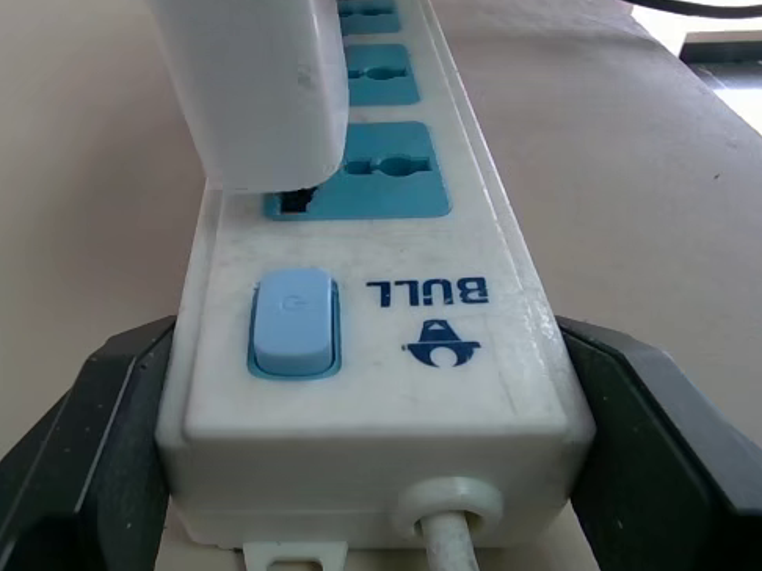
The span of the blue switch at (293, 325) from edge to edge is 1.2 centimetres.
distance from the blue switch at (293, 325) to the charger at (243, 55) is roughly 3.7 centimetres
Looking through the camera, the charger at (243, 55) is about 8.2 centimetres away.
